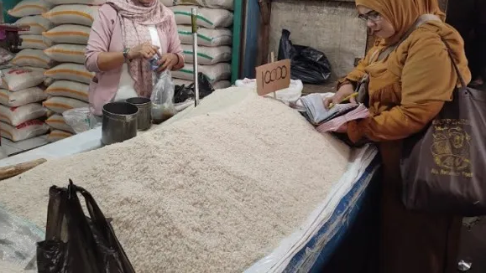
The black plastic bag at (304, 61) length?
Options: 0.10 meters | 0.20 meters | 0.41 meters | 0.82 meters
0.41 meters
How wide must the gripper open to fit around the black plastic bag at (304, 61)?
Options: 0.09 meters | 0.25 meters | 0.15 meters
0.25 meters
